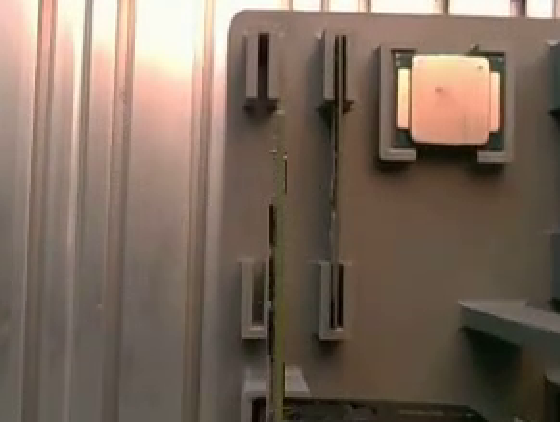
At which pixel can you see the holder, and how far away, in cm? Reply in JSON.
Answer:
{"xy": [397, 266], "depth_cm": 37.4}

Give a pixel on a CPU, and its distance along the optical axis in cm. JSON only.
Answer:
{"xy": [451, 99], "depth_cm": 36.6}

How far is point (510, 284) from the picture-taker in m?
0.378

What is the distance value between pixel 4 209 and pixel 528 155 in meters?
0.261

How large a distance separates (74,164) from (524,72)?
0.752ft

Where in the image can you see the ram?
(280, 324)

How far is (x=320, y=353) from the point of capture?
0.367m

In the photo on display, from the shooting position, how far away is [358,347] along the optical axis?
1.212ft

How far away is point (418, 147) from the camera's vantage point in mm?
369

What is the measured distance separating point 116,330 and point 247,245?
77 millimetres

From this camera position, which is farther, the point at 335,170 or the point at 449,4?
the point at 449,4

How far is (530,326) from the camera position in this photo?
29.4 cm

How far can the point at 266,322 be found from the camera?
349 millimetres

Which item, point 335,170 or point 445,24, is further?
point 445,24

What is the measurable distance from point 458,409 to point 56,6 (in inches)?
10.71

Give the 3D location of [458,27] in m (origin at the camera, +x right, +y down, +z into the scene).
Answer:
(0.089, -0.091, 0.384)

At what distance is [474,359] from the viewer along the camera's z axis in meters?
0.375

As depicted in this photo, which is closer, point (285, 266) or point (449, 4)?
point (285, 266)

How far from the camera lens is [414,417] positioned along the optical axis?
316mm

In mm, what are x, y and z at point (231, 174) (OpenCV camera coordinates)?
(-24, -18, 375)
